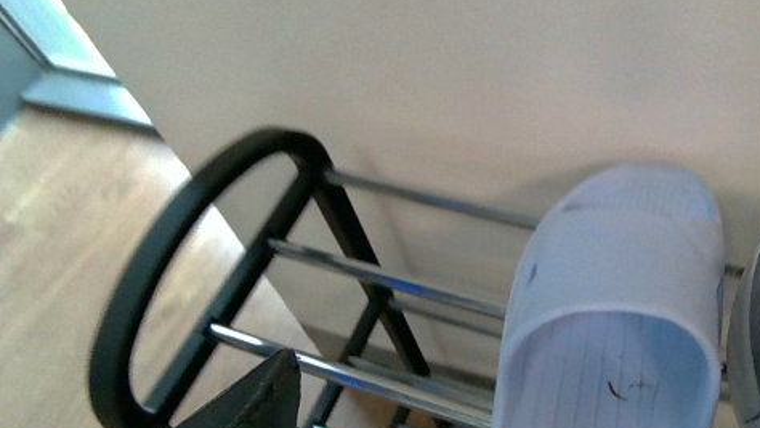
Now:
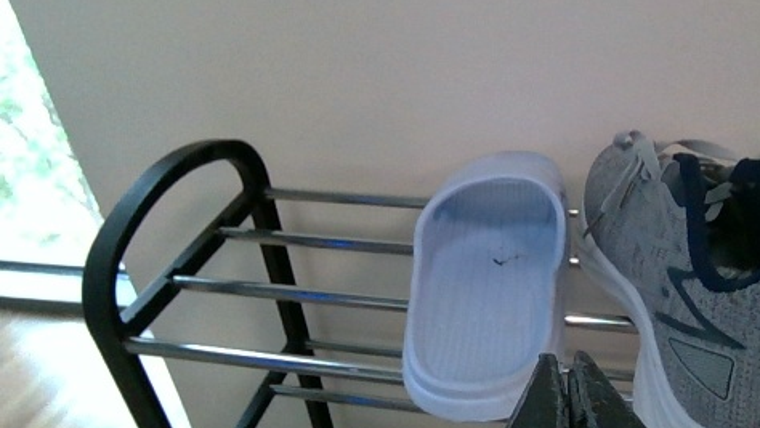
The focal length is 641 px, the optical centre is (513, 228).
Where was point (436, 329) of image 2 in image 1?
out of view
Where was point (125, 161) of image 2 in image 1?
[173, 94]
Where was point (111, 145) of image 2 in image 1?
[153, 75]
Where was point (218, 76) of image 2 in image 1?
[260, 17]
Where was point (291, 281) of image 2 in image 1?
[368, 255]
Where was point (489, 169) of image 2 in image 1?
[619, 273]
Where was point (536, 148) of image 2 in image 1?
[693, 160]
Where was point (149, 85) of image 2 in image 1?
[180, 18]
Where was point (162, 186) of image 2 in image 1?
[180, 229]
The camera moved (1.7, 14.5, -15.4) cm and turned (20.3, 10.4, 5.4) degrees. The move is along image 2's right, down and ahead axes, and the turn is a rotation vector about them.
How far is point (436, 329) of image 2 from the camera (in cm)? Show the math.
Match in image 1: out of view, so can't triangulate
Estimated depth ≈ 35.1 cm
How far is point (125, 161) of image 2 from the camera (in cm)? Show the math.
Match in image 1: (173, 94)
Lens distortion: small
Corrected for the turn = (173, 94) rotated by (-20.3, -10.4, -5.4) degrees = (5, 365)
Parallax in y = 365 - 161 = 204 px
Pixels from centre = 365 - 228 = 137 px
Depth = (focal length · move down - pixels from centre · move ahead) / parallax = (641 · 14.5 - 137 · (-15.4)) / 204 = (9294.5 - (-2109.8)) / 204 = 11404.3 / 204 = 55.9 cm
